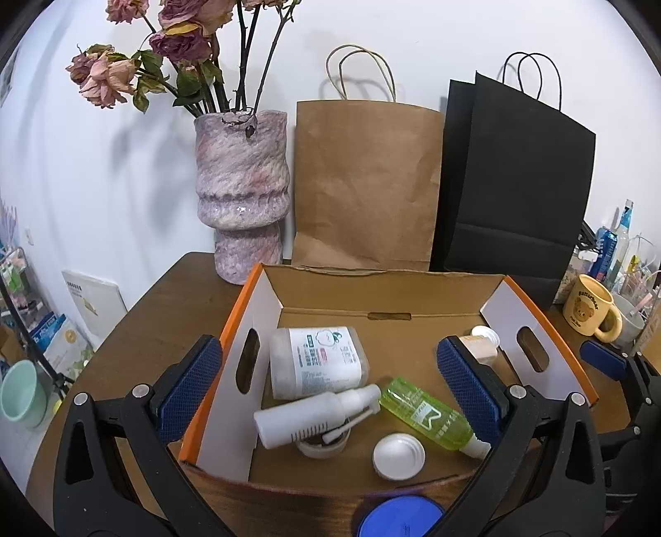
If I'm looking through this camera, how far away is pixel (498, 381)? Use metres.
0.064 metres

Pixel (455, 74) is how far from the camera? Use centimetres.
27.5 centimetres

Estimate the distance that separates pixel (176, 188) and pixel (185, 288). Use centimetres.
20.0 centimetres

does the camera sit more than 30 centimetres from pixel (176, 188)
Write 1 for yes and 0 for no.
1

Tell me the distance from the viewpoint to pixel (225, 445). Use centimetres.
12.4 centimetres

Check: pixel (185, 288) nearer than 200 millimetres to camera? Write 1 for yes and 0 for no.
0

